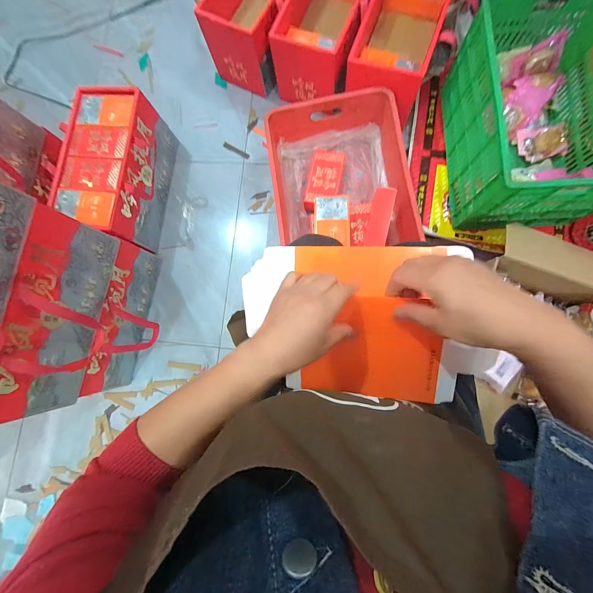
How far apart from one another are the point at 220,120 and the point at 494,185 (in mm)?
891

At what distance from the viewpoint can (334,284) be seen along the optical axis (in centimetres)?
28.3

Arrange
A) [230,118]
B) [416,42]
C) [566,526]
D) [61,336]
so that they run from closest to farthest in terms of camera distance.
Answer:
[566,526] → [61,336] → [416,42] → [230,118]

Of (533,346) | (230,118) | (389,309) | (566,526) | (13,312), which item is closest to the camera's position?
(566,526)

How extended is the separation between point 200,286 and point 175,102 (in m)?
0.700

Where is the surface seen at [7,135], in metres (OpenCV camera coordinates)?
(-0.721, -0.401, 0.683)

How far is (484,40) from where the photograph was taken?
63.9 centimetres

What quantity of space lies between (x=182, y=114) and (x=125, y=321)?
760 millimetres

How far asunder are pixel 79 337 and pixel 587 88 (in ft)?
4.667

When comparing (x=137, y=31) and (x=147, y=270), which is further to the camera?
(x=137, y=31)

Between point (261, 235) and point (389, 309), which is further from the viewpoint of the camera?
point (261, 235)

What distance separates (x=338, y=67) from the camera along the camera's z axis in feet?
2.488

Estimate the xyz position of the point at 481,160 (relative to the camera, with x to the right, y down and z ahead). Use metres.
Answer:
(0.448, -0.329, 0.665)

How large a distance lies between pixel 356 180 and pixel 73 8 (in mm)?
1440

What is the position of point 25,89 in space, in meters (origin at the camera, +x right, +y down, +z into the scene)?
(-1.101, -0.843, 1.114)

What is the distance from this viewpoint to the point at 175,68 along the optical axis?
3.392 feet

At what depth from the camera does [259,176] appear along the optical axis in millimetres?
908

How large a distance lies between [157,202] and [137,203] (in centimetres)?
9.1

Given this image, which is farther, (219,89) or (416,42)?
(219,89)

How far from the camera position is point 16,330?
49.2 cm

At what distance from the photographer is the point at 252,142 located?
943 mm

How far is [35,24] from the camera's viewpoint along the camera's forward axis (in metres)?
1.136

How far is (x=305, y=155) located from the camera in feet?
2.880
